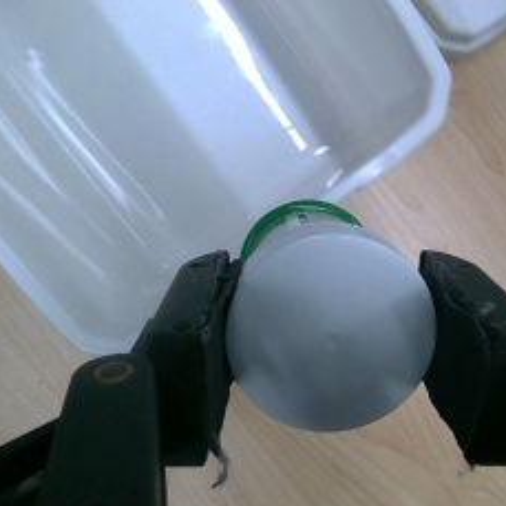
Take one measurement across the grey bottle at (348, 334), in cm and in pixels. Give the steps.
Physical span ≈ 3.8 cm
Edge pixels: (238, 290), (426, 365)
Span in pixels = √((426 − 238)² + (365 − 290)²) = 202 px
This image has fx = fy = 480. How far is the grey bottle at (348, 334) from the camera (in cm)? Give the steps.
Distance from the camera = focal length × physical span / span in pixels = 480 × 3.8 / 202 = 9.0 cm
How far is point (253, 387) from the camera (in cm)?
9.0
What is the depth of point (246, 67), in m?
0.291
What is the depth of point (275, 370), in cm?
8.9
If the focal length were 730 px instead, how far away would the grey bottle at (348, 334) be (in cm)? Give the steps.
Distance from the camera = focal length × physical span / span in pixels = 730 × 3.8 / 202 = 13.7 cm
